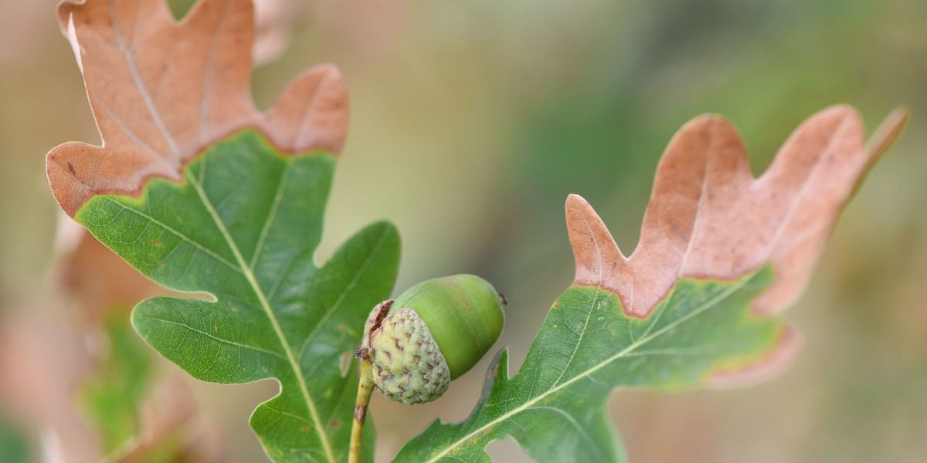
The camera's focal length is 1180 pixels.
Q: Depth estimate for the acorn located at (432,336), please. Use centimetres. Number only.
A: 17.7
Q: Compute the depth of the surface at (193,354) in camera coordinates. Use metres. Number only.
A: 0.183
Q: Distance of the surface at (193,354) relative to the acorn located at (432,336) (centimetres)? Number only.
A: 3.8
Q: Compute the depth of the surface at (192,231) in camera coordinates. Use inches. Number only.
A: 7.6
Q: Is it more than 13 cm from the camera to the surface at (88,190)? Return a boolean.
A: true
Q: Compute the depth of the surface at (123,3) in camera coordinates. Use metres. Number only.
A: 0.190
